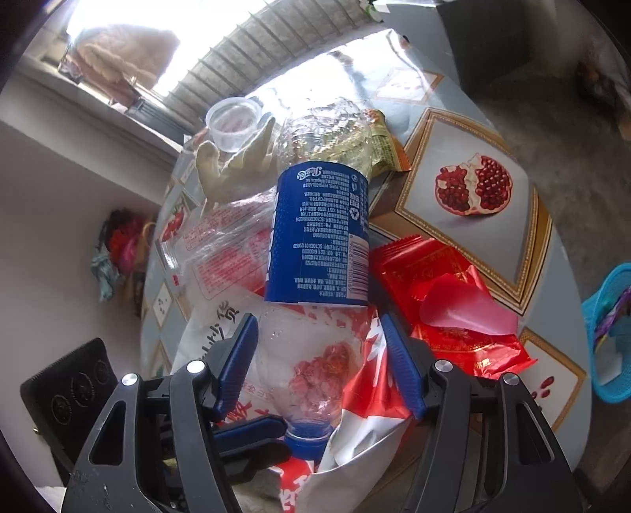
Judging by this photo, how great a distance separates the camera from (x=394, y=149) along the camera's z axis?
6.27 inches

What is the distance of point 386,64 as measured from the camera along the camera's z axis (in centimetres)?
21.2

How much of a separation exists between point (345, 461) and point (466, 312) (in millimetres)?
88

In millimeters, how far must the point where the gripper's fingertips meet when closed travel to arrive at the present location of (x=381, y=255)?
51

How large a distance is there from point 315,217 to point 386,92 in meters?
0.179

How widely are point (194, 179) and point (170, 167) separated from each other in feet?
3.214

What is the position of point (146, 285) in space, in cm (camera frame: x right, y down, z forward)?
(-31.6, 4.7, 35.5)

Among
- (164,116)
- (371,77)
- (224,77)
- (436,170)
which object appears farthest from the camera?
(224,77)

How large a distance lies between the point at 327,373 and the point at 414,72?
0.913ft

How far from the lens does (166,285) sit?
310 millimetres

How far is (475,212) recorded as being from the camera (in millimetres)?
124

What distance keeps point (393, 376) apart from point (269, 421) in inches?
2.30

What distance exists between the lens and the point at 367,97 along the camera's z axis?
206mm

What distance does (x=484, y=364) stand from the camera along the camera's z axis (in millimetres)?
87

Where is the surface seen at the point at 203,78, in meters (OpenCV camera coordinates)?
(-0.993, -1.517, 1.439)

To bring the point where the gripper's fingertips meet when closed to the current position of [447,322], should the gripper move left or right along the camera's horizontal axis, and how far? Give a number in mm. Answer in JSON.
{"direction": "right", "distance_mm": 61}

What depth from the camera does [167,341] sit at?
0.265 m

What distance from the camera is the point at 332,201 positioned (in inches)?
4.68

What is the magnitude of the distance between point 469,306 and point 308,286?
0.080 metres

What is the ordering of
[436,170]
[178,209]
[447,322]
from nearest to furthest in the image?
[447,322] < [436,170] < [178,209]

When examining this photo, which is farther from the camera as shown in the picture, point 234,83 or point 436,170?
point 234,83

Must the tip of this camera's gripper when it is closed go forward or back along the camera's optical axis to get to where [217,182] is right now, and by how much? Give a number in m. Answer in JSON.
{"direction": "forward", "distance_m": 0.064}

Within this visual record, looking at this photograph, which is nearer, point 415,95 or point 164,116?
point 415,95

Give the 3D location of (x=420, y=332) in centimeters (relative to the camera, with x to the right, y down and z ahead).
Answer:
(5.0, 3.7, 11.2)

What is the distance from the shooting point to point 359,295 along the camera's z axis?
0.379ft

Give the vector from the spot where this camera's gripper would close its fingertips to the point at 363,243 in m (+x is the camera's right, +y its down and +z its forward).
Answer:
(0.020, -0.045, -0.006)

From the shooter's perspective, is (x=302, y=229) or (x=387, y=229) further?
(x=387, y=229)
